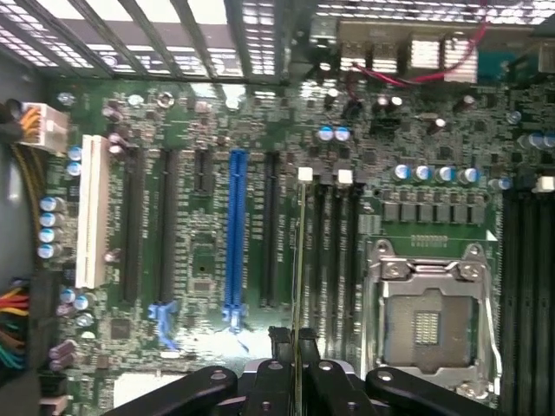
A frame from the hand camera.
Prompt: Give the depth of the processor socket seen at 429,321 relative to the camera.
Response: 20.0 cm

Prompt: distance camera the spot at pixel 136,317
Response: 20.2 cm

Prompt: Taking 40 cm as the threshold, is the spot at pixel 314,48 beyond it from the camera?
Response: Nope

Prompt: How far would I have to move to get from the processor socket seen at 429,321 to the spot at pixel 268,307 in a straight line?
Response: 9.6 cm

